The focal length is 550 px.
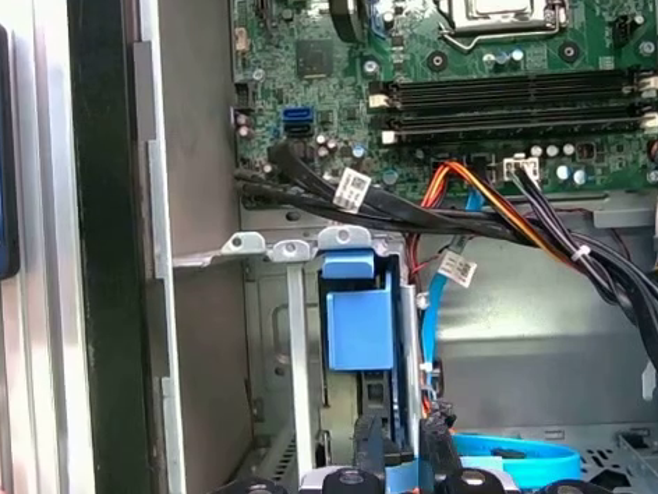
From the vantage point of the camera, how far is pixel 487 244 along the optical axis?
32.9 centimetres

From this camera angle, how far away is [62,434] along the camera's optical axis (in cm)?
37.9

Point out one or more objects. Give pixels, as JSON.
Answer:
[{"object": "light blue data cable", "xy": [515, 455]}]

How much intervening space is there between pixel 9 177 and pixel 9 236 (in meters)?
0.038

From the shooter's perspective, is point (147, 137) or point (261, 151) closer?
point (147, 137)

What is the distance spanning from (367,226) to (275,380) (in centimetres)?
13.5

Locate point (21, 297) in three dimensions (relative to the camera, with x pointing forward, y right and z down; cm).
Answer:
(37.7, -20.2, 3.3)

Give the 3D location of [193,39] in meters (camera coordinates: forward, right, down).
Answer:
(0.266, -0.065, -0.100)

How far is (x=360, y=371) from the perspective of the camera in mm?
189

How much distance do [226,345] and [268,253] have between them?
0.133 meters

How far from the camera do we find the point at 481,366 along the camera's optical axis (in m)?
0.334

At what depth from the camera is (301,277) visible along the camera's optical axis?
190 millimetres

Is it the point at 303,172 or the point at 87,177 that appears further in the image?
the point at 303,172

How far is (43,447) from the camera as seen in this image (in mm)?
381

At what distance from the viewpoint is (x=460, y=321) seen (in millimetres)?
335

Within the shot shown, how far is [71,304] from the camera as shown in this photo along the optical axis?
0.373 metres

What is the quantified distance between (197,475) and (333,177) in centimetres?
16.9
